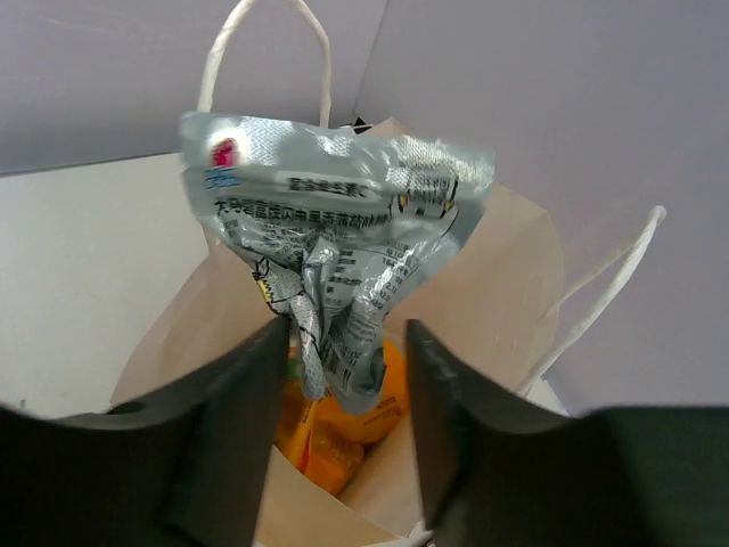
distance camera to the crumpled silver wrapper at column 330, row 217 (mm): 123
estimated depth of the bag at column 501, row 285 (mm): 290
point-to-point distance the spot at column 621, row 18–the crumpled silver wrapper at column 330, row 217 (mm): 368
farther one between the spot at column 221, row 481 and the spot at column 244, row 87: spot at column 244, row 87
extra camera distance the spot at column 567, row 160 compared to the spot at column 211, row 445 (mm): 355
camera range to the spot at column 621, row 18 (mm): 352
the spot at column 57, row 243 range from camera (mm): 446
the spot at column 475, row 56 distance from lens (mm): 486
